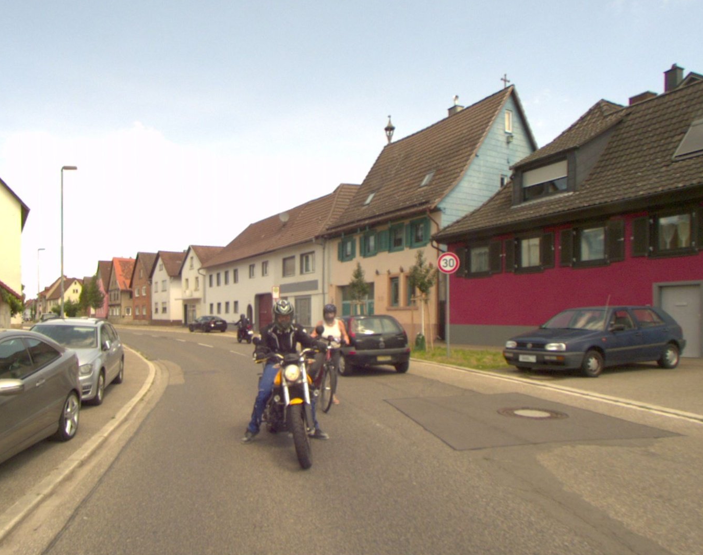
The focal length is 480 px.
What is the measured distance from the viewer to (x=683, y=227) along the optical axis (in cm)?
1509

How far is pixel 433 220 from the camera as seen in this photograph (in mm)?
21758

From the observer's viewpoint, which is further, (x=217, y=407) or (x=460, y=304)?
(x=460, y=304)

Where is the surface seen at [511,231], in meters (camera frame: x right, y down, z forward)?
(5.20, -1.48, 18.21)

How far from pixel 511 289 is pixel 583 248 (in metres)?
2.73

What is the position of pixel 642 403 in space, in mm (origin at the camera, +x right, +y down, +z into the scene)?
(4516, 2079, 8713)

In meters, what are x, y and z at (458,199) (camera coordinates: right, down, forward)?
(4.29, -3.33, 22.76)

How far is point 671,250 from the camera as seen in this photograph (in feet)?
51.8

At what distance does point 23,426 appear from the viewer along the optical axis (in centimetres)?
380

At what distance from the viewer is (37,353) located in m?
4.79

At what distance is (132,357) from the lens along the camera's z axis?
17.4 meters

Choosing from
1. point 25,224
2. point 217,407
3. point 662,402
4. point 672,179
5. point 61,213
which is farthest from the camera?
point 25,224

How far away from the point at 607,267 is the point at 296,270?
1934cm

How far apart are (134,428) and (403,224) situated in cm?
1895

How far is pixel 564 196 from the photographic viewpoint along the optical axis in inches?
703

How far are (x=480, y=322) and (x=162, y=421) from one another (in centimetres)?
1502

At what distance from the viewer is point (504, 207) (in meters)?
20.1

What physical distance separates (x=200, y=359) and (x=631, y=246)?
14.1m

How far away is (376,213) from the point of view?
85.0 ft

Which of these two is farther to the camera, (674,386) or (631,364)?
(631,364)

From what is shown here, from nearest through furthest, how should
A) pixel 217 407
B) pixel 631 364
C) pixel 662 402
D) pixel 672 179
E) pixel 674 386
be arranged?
pixel 217 407 → pixel 662 402 → pixel 674 386 → pixel 631 364 → pixel 672 179

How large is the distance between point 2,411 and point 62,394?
1705 millimetres

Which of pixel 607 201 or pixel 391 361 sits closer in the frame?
pixel 391 361
